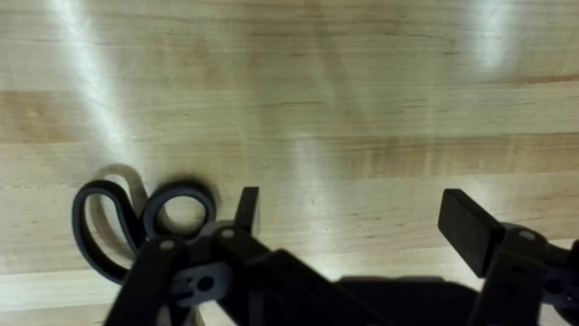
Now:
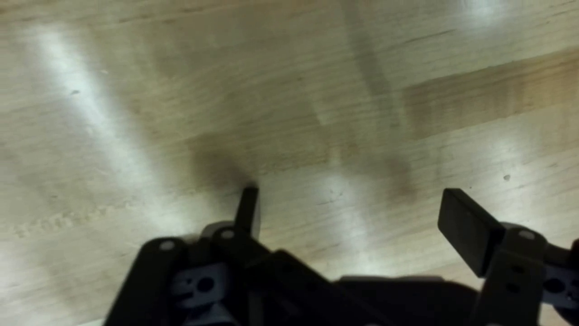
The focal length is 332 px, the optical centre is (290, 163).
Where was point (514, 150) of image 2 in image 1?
[368, 206]
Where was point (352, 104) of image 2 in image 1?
[230, 143]
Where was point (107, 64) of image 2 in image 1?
[20, 71]
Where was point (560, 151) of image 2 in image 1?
[408, 214]
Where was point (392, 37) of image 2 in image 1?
[270, 97]
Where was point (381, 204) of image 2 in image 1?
hidden
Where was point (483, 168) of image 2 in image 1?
[340, 215]
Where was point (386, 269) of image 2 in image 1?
hidden
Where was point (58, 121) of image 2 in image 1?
out of view
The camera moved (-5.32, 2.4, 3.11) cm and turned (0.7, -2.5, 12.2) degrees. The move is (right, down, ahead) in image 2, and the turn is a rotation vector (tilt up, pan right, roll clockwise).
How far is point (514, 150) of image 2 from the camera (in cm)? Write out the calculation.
In image 1: (368, 206)
Lens distortion: small
Corrected for the turn = (368, 206) rotated by (-0.7, 2.5, -12.2) degrees = (391, 191)
Shift in x = 391 - 514 = -123 px
Pixels from centre = 391 - 290 = 101 px
Depth = (focal length * move right - pixels from centre * move ahead) / shift = (332 * (-5.32) - 101 * 3.11) / (-123) = (-1766.24 - 314.11) / (-123) = -2080.35 / (-123) = 16.9 cm
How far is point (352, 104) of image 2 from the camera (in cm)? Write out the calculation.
In image 1: (230, 143)
Lens distortion: small
Corrected for the turn = (230, 143) rotated by (-0.7, 2.5, -12.2) degrees = (242, 159)
Shift in x = 242 - 352 = -110 px
Pixels from centre = 242 - 290 = -48 px
Depth = (focal length * move right - pixels from centre * move ahead) / shift = (332 * (-5.32) - (-48) * 3.11) / (-110) = (-1766.24 - (-149.28)) / (-110) = -1616.96 / (-110) = 14.7 cm
